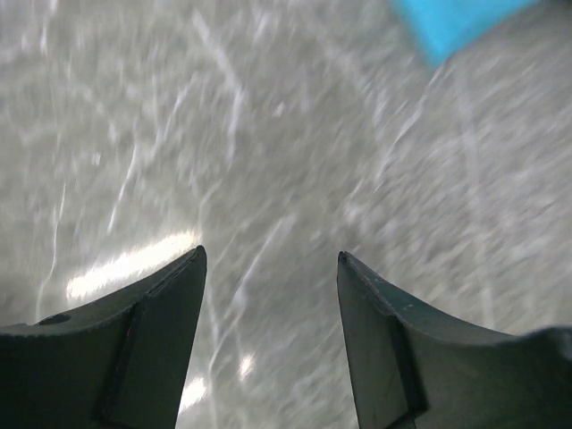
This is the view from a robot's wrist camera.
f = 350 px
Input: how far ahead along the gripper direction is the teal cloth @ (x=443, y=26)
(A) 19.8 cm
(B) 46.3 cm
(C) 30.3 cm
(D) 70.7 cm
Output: C
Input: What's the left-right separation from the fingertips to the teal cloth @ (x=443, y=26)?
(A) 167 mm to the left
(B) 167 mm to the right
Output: B
